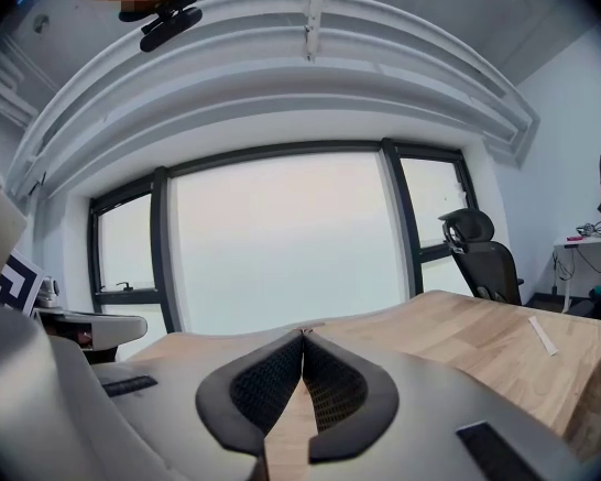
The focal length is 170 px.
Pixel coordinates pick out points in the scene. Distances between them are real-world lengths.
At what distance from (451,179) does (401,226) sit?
2.749 ft

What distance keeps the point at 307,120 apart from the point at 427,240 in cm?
117.0

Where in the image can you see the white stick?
(544,335)

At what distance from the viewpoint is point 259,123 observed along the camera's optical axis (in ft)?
2.596

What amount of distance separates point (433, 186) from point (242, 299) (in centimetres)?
168.4

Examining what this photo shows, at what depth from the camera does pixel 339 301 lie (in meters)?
1.017

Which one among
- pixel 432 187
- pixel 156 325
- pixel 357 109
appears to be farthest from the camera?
pixel 432 187

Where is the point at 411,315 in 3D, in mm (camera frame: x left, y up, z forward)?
(-422, -284, 528)

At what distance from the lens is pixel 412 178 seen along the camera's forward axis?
3.630 ft

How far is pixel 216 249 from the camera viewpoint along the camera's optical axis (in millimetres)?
992

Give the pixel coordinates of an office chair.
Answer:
[482,253]

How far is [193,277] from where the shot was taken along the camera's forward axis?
3.162 feet

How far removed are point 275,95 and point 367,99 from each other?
1.811 ft

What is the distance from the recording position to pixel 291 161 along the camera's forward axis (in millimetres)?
1078

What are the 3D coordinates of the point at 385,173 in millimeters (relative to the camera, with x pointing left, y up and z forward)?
(-627, 498, 1097)

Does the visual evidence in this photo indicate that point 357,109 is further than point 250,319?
No

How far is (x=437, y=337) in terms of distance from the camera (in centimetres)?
34.8

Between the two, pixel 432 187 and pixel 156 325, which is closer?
pixel 156 325

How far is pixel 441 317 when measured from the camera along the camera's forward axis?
440mm
